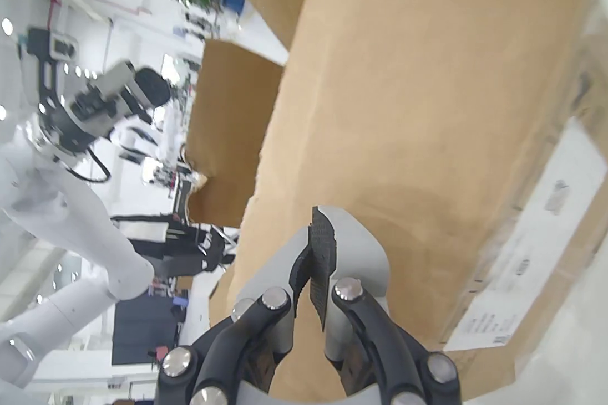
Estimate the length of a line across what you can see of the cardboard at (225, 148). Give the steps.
Real size ≈ 21.9 cm
Edge pixels: (210, 223), (245, 50)
Size in the image = √((245 - 210)² + (223 - 50)²) = 177 px
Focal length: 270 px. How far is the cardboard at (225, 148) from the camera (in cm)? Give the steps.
Distance = focal length · real size / size in the image = 270 · 21.9 / 177 = 33.4 cm
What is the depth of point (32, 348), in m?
0.414
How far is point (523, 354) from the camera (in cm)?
19.8
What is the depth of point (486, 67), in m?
0.106
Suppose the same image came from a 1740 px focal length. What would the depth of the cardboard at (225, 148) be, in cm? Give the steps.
Distance = focal length · real size / size in the image = 1740 · 21.9 / 177 = 215.3 cm
